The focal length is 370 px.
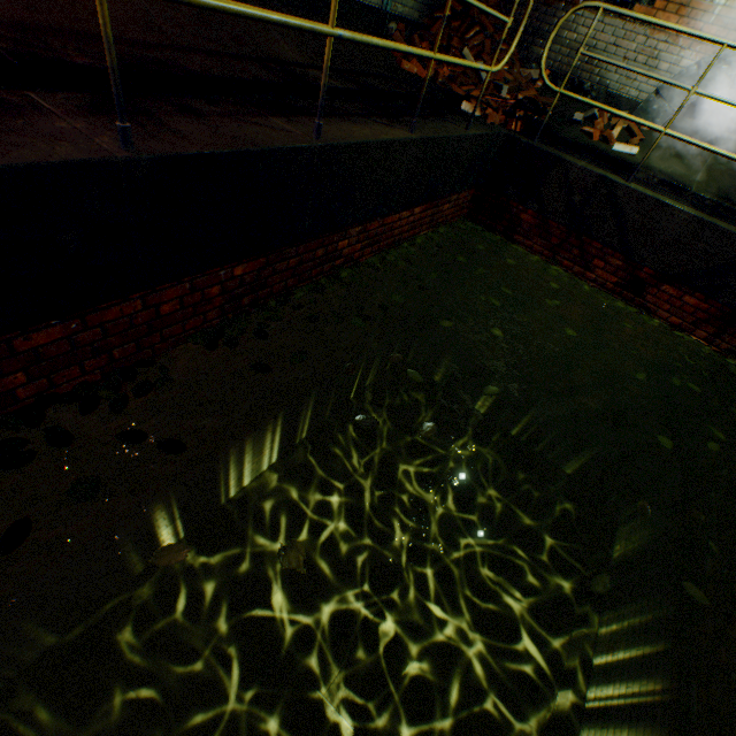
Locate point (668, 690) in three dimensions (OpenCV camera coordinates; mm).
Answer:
(2847, 3054, 3484)

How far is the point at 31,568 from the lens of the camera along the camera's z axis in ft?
8.88

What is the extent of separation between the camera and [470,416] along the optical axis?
7.15 meters

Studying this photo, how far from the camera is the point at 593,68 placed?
5.70m

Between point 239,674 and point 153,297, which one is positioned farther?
point 239,674

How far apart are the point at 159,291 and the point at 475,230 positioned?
4.58 meters

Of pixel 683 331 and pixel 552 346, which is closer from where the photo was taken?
pixel 683 331

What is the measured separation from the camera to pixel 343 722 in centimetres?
425

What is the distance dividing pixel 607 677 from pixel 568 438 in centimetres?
323

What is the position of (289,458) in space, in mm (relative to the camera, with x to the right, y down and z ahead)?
(-1175, 1346, 5488)

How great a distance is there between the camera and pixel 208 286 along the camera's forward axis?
2.48 m

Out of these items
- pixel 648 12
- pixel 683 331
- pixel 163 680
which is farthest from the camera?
pixel 648 12

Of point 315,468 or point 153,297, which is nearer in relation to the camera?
point 153,297

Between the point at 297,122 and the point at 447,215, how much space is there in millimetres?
3025

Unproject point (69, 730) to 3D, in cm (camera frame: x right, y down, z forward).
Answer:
(-280, 340, 345)

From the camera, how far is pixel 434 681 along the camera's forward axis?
463 cm

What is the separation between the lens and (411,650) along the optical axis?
4867mm

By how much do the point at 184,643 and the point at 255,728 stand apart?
3.93 ft

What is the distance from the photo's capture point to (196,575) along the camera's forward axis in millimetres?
4430

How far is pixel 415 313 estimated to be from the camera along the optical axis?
22.1 ft

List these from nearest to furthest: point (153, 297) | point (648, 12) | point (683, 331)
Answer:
point (153, 297) → point (683, 331) → point (648, 12)

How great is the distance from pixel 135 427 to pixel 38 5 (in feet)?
8.82

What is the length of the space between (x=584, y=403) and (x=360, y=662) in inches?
194
